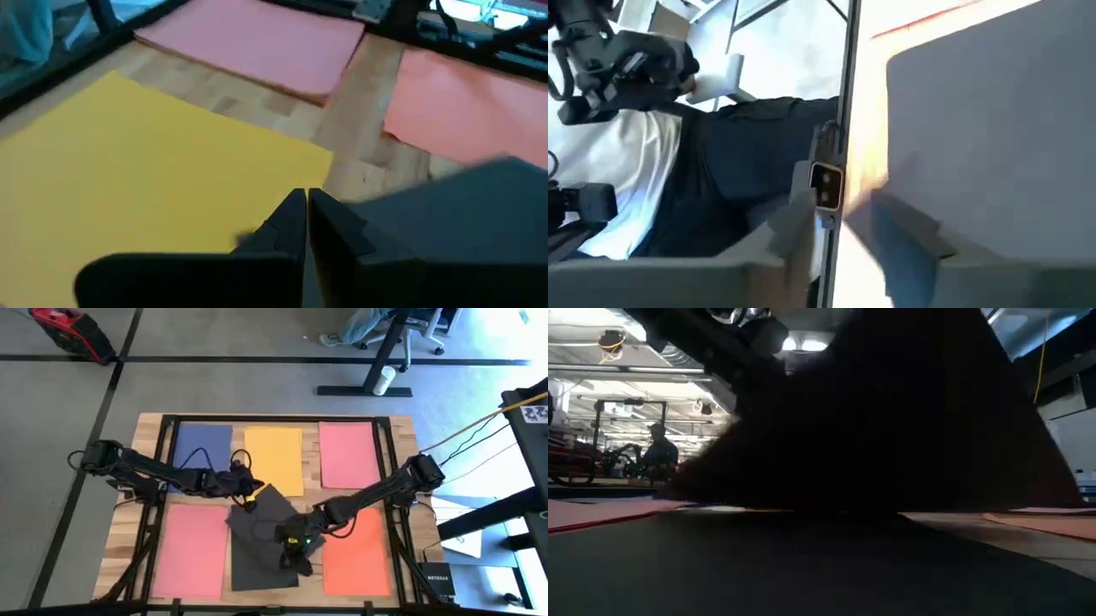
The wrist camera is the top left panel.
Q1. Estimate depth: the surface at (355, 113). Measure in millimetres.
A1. 363 mm.

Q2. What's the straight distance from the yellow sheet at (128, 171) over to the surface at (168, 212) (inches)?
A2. 2.5 in.

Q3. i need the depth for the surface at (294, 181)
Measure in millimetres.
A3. 282 mm.

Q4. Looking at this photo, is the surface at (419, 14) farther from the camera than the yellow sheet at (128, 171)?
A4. Yes.

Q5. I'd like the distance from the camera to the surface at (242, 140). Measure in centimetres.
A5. 31.2 cm.

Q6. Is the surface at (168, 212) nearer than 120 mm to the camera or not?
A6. No.

